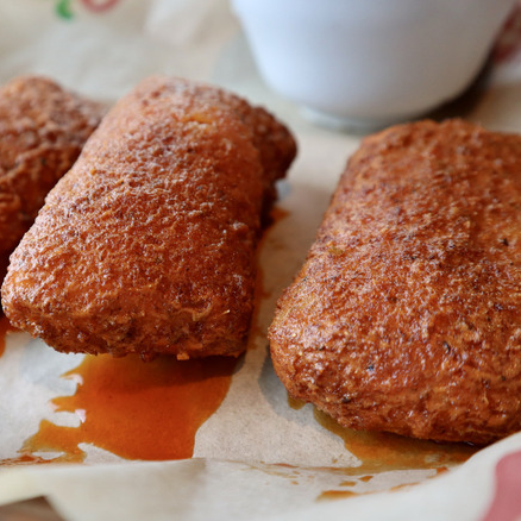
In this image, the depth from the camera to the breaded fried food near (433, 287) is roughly 21.1 cm.
